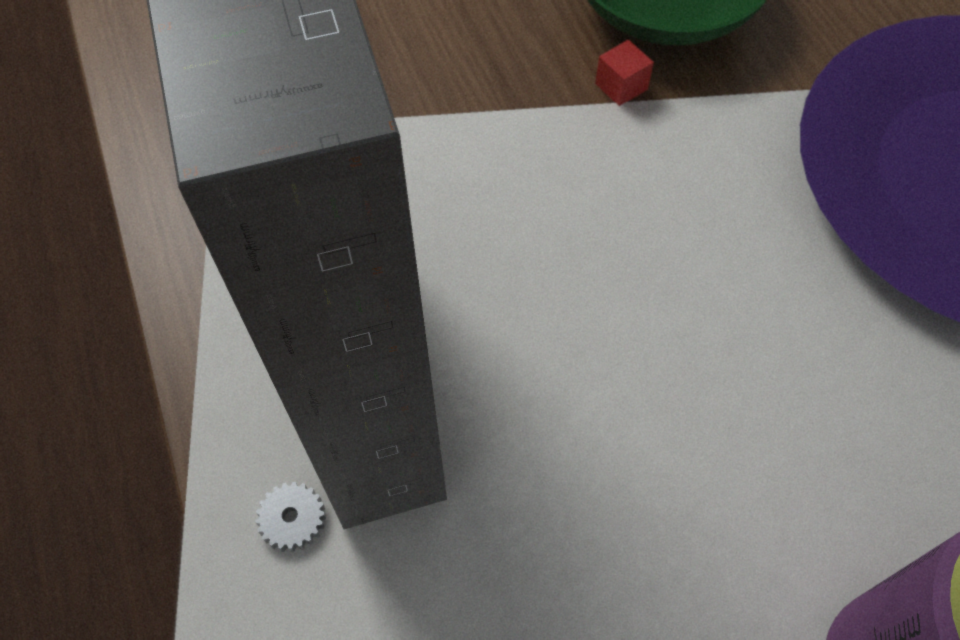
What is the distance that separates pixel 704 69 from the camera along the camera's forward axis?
2.076ft

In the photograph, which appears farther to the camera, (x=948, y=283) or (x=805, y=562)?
(x=948, y=283)

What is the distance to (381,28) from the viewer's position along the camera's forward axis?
655 mm

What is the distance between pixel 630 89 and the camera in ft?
1.99

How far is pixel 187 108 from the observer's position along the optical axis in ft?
0.77

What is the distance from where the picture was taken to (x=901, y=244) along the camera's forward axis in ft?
1.79

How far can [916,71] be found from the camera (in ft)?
2.02

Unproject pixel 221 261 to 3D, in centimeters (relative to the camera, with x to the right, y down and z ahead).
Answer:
(-7.1, -1.6, 25.3)

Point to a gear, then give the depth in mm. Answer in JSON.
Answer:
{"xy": [297, 528], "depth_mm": 469}

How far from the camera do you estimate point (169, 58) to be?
243 mm

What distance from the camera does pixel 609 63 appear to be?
23.62 inches

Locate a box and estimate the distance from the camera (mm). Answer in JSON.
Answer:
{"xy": [309, 231], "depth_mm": 253}

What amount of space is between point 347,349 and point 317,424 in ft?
0.18

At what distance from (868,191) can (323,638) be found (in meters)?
0.41

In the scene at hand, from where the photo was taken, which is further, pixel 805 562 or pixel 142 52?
pixel 142 52

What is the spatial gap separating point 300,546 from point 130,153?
29.7 centimetres

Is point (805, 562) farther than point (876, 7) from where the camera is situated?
No

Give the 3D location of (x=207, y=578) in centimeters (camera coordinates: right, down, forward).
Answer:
(-13.8, 13.1, 46.4)

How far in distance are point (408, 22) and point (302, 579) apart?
39.8cm
